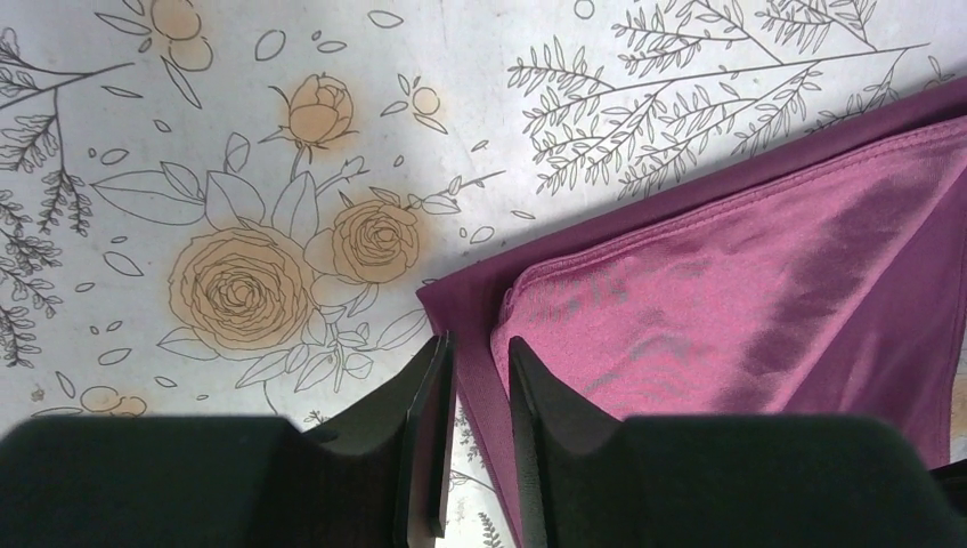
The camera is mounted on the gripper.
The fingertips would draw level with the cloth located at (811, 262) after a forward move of 0.049 m.
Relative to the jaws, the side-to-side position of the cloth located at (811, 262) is 0.133 m to the right.
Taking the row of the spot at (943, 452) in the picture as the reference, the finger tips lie above it.
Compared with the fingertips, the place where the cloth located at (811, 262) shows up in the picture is higher.
